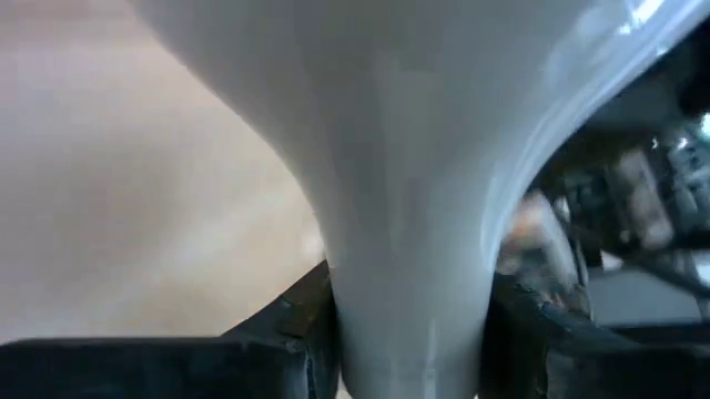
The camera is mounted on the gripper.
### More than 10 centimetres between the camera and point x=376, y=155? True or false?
False

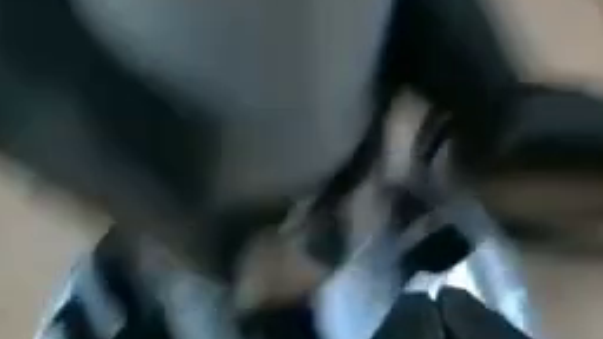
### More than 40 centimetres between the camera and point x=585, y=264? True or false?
False

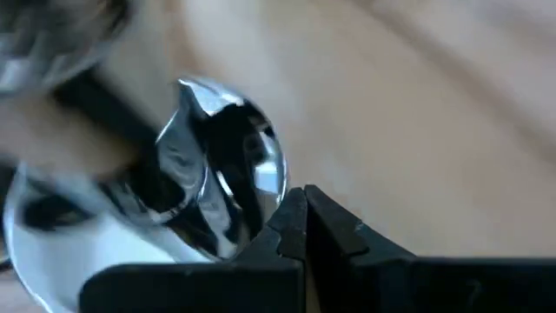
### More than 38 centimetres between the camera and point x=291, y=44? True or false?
False

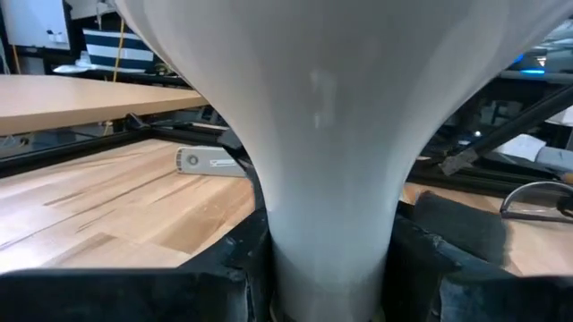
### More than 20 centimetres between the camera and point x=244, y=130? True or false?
False

